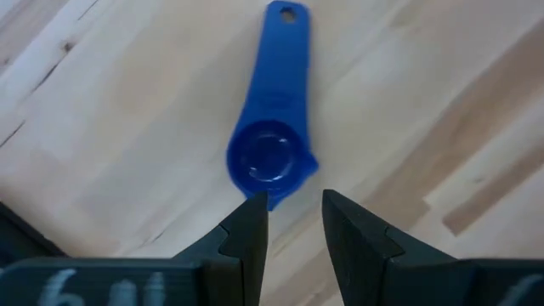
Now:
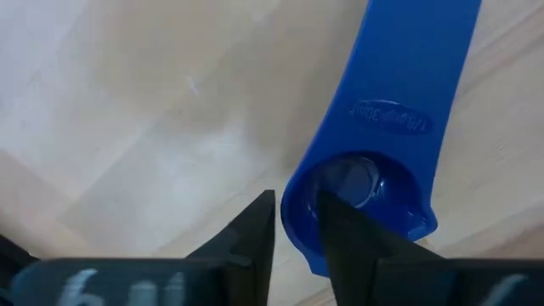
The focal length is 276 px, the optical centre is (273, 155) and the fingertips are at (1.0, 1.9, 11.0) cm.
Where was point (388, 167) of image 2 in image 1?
[285, 131]
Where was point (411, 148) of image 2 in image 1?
[290, 114]
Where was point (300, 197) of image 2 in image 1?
[238, 156]
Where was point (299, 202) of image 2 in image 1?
[238, 160]
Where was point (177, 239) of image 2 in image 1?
[159, 211]
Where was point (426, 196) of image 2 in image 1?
[306, 144]
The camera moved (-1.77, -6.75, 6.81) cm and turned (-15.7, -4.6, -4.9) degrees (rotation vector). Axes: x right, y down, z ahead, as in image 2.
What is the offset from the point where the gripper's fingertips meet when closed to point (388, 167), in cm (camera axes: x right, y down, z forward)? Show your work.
In image 1: (285, 131)
Lens distortion: small
With the camera's turn undone = (285, 131) rotated by (15.7, 4.6, 4.9) degrees = (315, 53)
Shift in y = 53 - 167 = -114 px
Pixels from centre = 53 - 155 = -102 px
Depth = (focal length * move down - pixels from centre * move ahead) / shift = (276 * (-6.75) - (-102) * 6.81) / (-114) = (-1863 - (-694.62)) / (-114) = -1168.38 / (-114) = 10.2 cm
Right of the camera = (x - centre x) * depth / focal length = (388 - 273) * 10.2 / 276 = 4.2 cm
Down from the camera = (y - centre y) * depth / focal length = (167 - 155) * 10.2 / 276 = 0.4 cm
From the fingertips = (right, down, depth) - fingertips = (4.2, 0.4, 10.2) - (1.0, 1.9, 11.0) = (3.2, -1.5, -0.8) cm
Between the fingers? maybe
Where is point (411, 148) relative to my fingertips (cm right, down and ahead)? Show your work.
In image 1: (290, 114)
Lens distortion: small
With the camera's turn undone = (290, 114) rotated by (15.7, 4.6, 4.9) degrees = (322, 33)
Shift in y = 33 - 148 = -115 px
Pixels from centre = 33 - 155 = -122 px
Depth = (focal length * move down - pixels from centre * move ahead) / shift = (276 * (-6.75) - (-122) * 6.81) / (-115) = (-1863 - (-830.82)) / (-115) = -1032.18 / (-115) = 9.0 cm
Right of the camera = (x - centre x) * depth / focal length = (411 - 273) * 9.0 / 276 = 4.5 cm
Down from the camera = (y - centre y) * depth / focal length = (148 - 155) * 9.0 / 276 = -0.2 cm
From the fingertips = (right, down, depth) - fingertips = (4.5, -0.2, 9.0) - (1.0, 1.9, 11.0) = (3.5, -2.1, -2.0) cm
Between the fingers? no
